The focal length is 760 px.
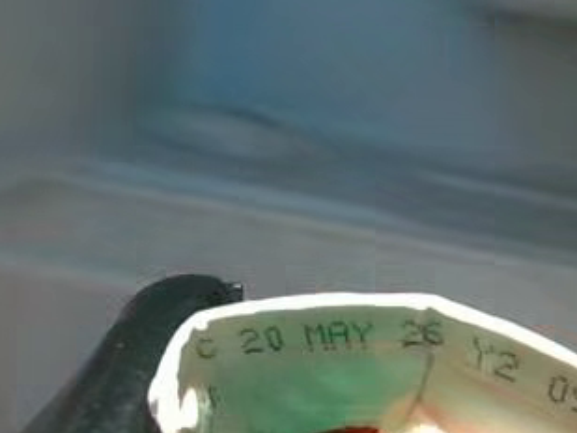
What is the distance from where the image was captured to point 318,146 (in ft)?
1.428

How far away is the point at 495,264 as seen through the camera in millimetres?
321

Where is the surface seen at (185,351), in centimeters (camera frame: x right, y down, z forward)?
(-0.9, 1.2, 6.6)

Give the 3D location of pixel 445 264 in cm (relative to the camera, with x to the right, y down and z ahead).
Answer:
(6.6, 2.0, 31.4)

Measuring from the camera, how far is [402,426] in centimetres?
7.3

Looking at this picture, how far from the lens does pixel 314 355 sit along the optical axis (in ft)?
0.230

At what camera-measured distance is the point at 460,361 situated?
0.222 feet

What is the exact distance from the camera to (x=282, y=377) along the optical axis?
71 millimetres

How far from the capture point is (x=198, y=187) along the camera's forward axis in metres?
0.343

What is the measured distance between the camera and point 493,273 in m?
0.313

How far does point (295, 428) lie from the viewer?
73 mm
